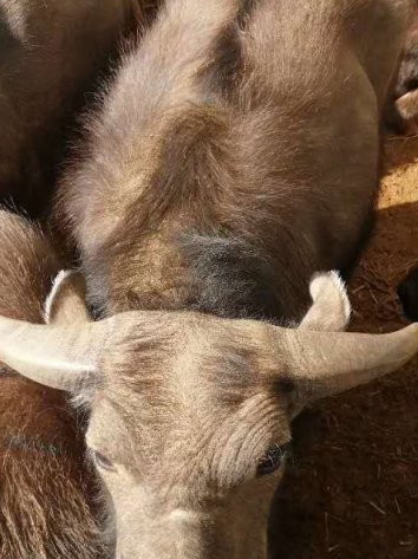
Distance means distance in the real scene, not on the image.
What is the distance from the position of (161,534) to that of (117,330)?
0.64 metres

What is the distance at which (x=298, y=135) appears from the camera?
4280 mm

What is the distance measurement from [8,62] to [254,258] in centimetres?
184

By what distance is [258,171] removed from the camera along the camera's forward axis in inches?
159

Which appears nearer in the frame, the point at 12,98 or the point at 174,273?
the point at 174,273

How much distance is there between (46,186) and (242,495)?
2580 millimetres

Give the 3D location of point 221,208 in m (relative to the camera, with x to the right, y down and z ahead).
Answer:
(0.05, -0.27, 3.86)

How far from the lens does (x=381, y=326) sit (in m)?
5.39

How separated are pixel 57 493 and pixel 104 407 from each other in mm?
503

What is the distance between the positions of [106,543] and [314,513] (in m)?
1.65

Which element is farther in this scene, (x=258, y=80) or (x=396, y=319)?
(x=396, y=319)

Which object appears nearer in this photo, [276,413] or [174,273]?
[276,413]

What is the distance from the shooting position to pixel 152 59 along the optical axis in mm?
4657

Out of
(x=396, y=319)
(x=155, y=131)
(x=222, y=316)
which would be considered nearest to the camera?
(x=222, y=316)

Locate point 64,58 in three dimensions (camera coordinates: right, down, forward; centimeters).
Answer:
(-73, -111, 507)

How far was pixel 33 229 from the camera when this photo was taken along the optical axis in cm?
404

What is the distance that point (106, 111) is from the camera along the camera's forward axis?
456 cm

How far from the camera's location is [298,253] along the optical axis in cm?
410

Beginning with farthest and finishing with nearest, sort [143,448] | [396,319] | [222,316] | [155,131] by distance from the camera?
[396,319] > [155,131] > [222,316] > [143,448]

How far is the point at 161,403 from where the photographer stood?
9.28 ft

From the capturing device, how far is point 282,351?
117 inches

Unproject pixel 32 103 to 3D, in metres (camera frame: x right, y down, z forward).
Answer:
(-0.87, -0.86, 4.93)

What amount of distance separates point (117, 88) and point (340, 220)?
1.21 metres
